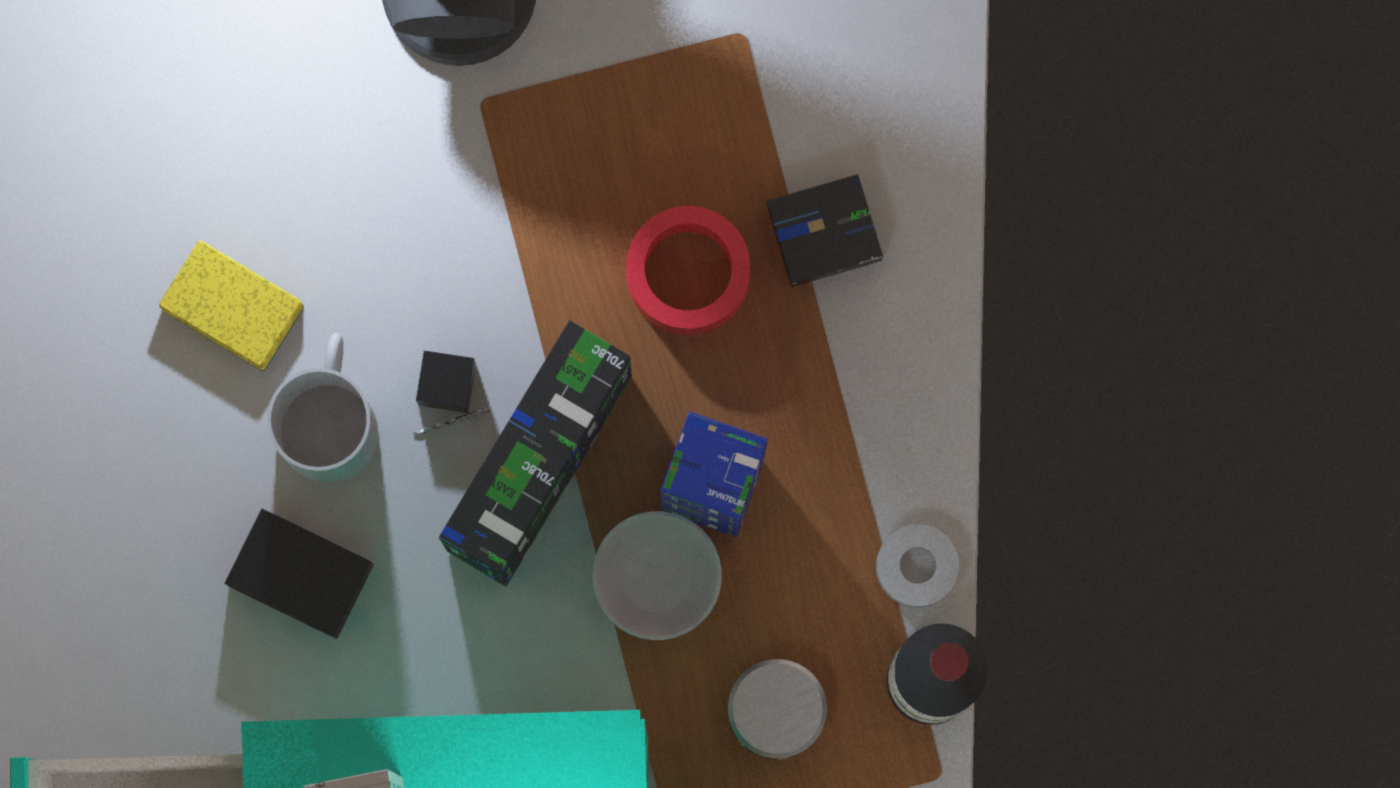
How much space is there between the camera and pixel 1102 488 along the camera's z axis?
4.81m

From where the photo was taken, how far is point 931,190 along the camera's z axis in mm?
4155

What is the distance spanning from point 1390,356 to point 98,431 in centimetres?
141.0

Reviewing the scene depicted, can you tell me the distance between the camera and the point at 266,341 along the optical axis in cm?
410.7

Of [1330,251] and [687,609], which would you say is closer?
[687,609]

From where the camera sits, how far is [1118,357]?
4823 mm

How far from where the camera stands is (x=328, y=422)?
13.538 ft

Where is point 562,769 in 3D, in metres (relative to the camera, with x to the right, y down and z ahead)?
(-0.108, 0.294, 3.714)

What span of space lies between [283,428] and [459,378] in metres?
0.16

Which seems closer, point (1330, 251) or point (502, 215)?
point (502, 215)

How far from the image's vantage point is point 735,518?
3.94m

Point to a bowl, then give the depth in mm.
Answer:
(657, 575), 4111 mm

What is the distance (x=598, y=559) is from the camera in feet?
13.37

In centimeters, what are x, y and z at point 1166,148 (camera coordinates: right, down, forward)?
(47.6, -25.1, 484.7)

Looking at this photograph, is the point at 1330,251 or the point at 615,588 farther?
the point at 1330,251

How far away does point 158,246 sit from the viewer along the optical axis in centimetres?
414.7

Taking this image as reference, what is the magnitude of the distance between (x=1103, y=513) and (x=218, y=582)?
1077 mm

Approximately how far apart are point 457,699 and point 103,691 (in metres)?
0.31
